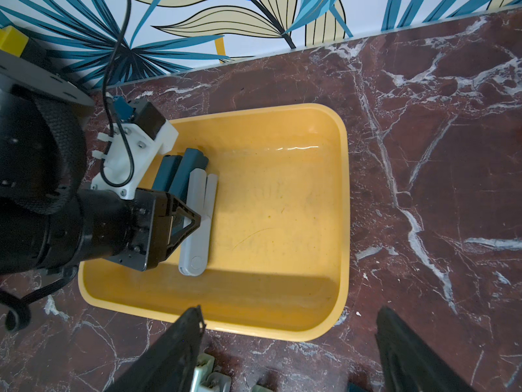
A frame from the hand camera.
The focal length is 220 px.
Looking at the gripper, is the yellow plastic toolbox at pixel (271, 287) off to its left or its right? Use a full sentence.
With respect to the fingers, the yellow plastic toolbox is located on the left.

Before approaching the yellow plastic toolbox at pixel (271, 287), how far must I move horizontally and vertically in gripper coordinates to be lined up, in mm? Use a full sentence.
Aligning the claw with the yellow plastic toolbox at pixel (271, 287) in the gripper's frame takes 22 mm to the left and 145 mm down.

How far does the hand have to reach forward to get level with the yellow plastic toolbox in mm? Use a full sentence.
The along-axis distance from the fingertips to the yellow plastic toolbox works out to 144 mm.

